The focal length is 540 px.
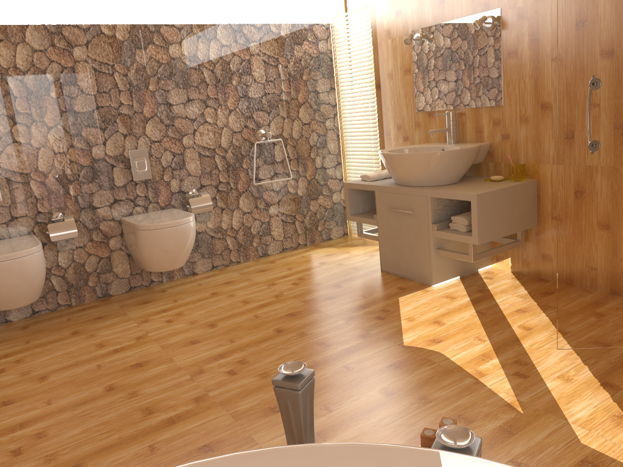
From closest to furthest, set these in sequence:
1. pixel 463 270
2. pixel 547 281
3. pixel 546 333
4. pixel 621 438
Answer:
pixel 621 438
pixel 546 333
pixel 547 281
pixel 463 270

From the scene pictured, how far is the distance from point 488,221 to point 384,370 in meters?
1.07

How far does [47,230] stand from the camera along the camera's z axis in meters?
3.30

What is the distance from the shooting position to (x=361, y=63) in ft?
13.9

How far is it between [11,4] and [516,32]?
281cm

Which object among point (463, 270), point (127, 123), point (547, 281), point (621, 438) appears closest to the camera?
point (621, 438)

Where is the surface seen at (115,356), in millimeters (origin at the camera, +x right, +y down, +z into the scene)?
(-954, 599, 2623)

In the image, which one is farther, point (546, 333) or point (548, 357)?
point (546, 333)

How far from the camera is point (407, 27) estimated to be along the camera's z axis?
3.57 metres

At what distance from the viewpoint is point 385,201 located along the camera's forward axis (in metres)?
3.35

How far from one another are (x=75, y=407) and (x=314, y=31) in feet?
10.3

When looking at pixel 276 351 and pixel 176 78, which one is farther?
pixel 176 78

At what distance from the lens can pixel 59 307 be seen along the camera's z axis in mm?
3394

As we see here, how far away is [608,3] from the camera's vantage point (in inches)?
73.9

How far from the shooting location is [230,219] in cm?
395

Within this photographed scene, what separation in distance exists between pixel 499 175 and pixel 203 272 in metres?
2.11

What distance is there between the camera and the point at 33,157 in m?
3.20

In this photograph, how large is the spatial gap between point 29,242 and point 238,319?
1.25 meters

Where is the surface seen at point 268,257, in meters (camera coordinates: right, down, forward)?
(-0.33, 0.19, 4.16)

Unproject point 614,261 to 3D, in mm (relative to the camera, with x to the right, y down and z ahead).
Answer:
(1168, 107, 2077)

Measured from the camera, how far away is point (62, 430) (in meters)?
2.01

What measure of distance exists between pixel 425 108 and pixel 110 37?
2052mm

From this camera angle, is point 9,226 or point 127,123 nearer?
point 9,226
